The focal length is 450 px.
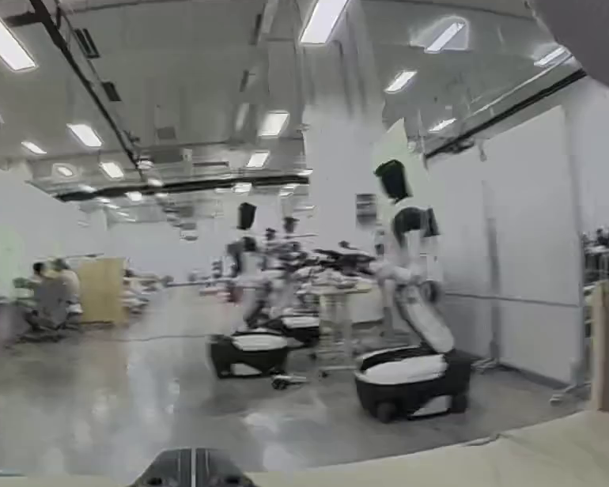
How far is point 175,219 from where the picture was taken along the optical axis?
7.942 m

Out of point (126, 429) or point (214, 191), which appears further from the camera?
point (214, 191)

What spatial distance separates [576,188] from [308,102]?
14.643 feet

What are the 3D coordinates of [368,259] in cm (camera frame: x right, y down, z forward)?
(36.1, 8.9, 253.8)

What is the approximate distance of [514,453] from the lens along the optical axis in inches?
39.84

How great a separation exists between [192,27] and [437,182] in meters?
5.045

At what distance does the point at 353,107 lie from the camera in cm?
639.3

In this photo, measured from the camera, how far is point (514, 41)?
799.0 centimetres

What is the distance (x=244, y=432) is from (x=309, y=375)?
135.0 cm

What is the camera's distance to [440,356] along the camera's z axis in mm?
2654

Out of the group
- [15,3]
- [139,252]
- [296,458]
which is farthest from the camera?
[139,252]

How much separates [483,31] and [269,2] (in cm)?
483.2

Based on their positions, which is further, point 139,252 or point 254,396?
point 139,252

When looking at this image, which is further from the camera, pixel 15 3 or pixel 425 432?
pixel 15 3

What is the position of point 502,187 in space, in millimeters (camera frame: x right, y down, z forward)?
(1559, -428, 3342)

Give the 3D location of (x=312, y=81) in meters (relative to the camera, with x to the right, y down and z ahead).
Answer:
(0.192, -2.355, 6.346)

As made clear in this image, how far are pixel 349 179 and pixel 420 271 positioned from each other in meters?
3.850

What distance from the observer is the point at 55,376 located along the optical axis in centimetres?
389.2

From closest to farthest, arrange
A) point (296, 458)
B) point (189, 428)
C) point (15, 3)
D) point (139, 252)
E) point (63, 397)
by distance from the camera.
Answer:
1. point (296, 458)
2. point (189, 428)
3. point (63, 397)
4. point (15, 3)
5. point (139, 252)

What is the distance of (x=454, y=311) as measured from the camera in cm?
410.3

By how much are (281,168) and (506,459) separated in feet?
26.366

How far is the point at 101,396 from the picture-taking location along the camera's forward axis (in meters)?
3.225

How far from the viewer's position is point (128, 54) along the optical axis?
23.973 feet
